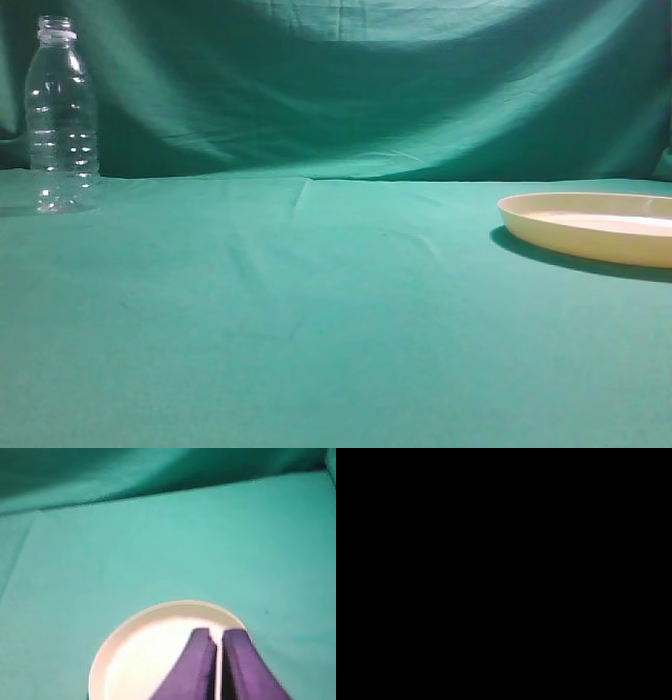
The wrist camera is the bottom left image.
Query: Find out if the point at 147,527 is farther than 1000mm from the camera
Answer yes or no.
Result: No
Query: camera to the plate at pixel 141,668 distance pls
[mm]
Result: About 540mm
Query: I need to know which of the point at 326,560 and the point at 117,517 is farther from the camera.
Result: The point at 117,517
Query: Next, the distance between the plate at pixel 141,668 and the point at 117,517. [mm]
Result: About 292mm
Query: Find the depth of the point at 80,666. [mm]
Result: About 570mm
